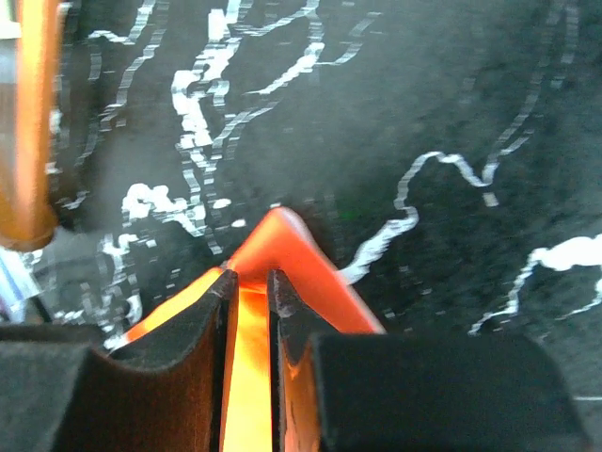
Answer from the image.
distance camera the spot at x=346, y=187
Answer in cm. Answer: The camera is 13.2 cm from the spot at x=346, y=187.
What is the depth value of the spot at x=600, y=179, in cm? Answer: It's roughly 9.3 cm from the lens.
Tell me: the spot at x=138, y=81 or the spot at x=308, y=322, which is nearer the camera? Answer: That's the spot at x=308, y=322.
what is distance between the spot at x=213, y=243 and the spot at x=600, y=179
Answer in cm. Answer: They're about 13.7 cm apart.
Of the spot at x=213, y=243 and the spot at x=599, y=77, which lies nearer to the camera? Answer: The spot at x=599, y=77 is the nearer one.
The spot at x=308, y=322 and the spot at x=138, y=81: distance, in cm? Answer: About 14.7 cm apart.
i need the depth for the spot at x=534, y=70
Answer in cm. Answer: About 9.5 cm.
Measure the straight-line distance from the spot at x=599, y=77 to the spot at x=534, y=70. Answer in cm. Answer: Roughly 1.2 cm in a straight line.
